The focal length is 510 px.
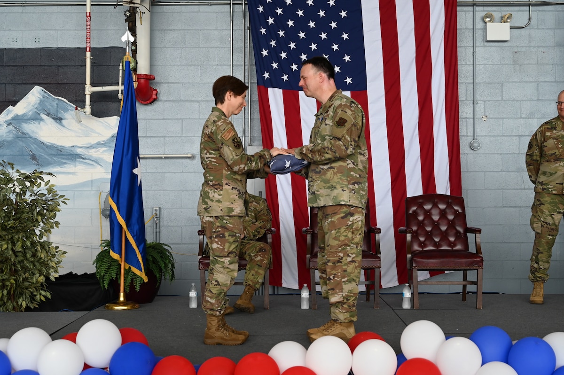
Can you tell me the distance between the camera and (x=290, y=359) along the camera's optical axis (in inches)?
82.6

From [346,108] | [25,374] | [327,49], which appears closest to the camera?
[25,374]

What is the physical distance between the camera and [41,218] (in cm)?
413

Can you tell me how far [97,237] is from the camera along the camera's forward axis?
5277 mm

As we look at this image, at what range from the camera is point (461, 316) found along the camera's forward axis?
3.80 meters

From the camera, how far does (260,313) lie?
4.05m

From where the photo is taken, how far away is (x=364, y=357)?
6.73ft

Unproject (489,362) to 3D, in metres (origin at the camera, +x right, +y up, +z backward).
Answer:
(0.87, -0.73, -2.14)

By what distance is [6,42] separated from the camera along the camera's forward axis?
17.6ft

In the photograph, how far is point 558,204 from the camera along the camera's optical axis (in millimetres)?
4285

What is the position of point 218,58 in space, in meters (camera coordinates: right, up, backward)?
(-0.66, 1.36, -5.36)

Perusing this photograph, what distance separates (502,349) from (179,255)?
3674 mm

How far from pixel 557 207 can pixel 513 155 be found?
1158 mm

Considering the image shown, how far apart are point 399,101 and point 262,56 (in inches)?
56.7

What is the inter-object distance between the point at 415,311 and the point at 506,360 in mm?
1831

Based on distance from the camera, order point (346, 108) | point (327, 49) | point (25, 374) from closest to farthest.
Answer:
1. point (25, 374)
2. point (346, 108)
3. point (327, 49)

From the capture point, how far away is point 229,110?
310 centimetres

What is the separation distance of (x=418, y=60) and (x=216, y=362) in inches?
159

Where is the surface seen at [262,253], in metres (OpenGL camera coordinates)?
(-0.16, -0.54, -4.20)

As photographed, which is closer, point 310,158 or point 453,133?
point 310,158

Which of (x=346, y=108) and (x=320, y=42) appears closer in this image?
(x=346, y=108)

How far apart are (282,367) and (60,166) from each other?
13.3 ft

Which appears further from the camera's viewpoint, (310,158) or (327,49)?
(327,49)
